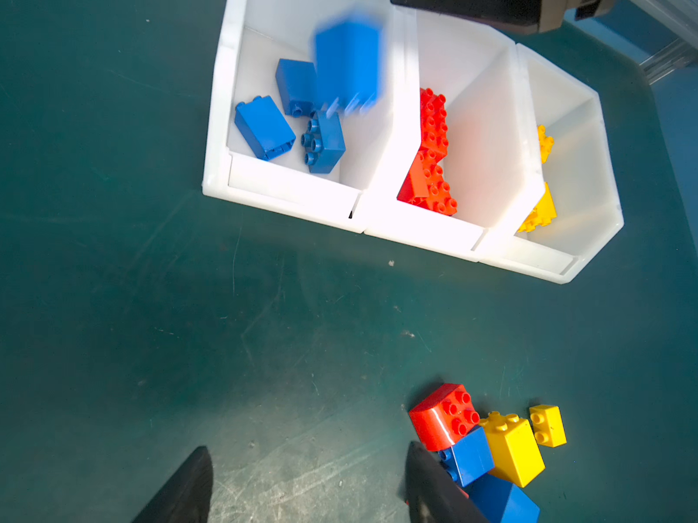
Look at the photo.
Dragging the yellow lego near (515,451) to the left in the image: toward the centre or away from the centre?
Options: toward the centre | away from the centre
toward the centre
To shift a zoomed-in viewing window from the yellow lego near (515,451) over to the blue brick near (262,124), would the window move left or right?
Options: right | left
left
